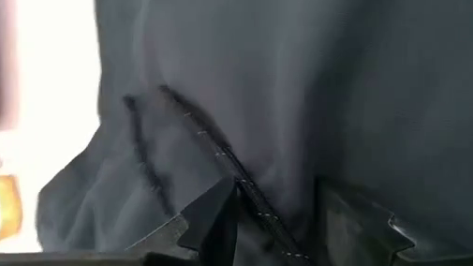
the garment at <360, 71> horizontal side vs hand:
Right.
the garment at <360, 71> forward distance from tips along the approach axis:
0.6 centimetres.
